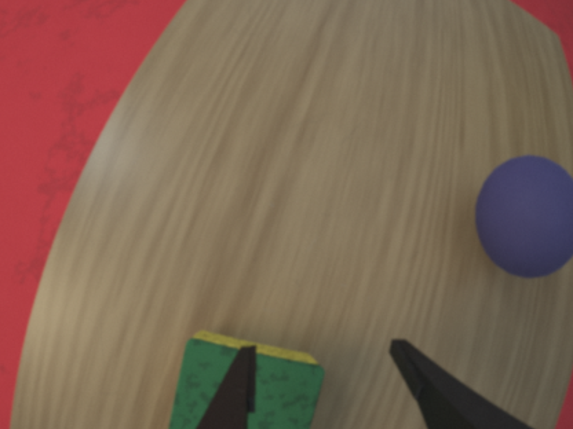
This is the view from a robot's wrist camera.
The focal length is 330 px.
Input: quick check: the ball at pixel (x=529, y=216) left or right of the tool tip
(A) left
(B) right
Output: B
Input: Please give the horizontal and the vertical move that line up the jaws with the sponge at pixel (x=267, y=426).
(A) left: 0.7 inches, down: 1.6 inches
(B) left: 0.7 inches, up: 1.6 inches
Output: A
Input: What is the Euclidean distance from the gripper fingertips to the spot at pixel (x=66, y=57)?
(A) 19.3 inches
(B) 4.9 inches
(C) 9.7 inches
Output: C
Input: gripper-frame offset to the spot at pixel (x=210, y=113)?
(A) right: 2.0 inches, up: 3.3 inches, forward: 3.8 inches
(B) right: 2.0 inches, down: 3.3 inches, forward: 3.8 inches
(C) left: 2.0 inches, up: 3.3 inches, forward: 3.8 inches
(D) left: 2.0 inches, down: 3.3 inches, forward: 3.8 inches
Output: C
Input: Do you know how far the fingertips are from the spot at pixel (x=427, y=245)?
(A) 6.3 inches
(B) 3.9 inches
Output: B
